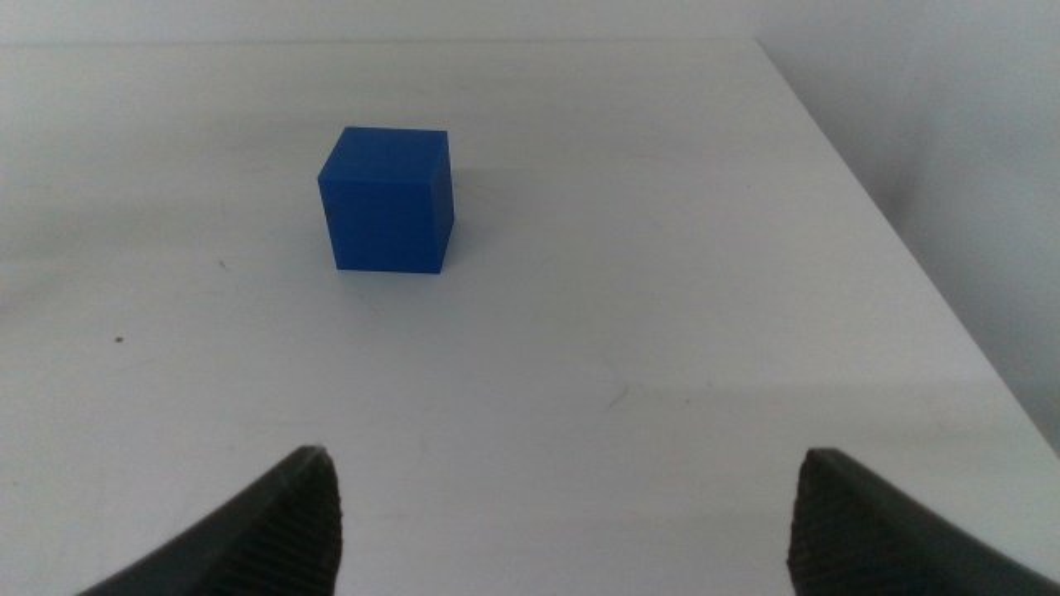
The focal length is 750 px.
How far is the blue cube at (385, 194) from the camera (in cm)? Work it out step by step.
Actual span ≈ 6.9 cm
Endpoints: (385, 129), (385, 270)
Apparent span = 270 - 129 = 141 px
Depth = focal length × actual span / apparent span = 750 × 6.9 / 141 = 36.7 cm
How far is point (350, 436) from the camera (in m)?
0.289
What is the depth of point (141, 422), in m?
0.295
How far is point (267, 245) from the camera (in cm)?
38.8
